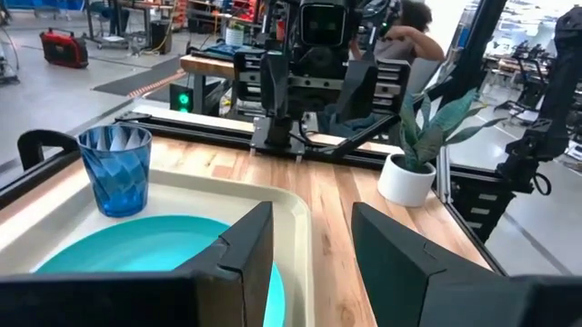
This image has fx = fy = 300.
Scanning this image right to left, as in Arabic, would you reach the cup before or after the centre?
after
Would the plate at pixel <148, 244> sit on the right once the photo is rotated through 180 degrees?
yes
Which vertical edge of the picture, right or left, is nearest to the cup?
left
